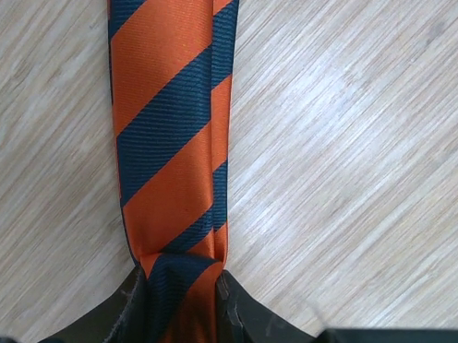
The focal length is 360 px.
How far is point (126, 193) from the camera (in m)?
0.14
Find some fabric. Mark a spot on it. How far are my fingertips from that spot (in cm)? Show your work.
Where the fingertips would meet: at (181, 267), depth ≈ 14.9 cm
Fabric: at (172, 46), depth ≈ 12.4 cm
Forward = object depth - fingertip depth = 12.4 - 14.9 = -2.5 cm
Right of the fingertips ≈ -0.3 cm
Down from the fingertips ≈ -7.9 cm
Straight-line distance = √(forward² + right² + down²) = √((-2.5)² + (-0.3)² + (-7.9)²) = 8.3 cm
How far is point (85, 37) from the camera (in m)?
0.12
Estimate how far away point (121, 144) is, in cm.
13.4
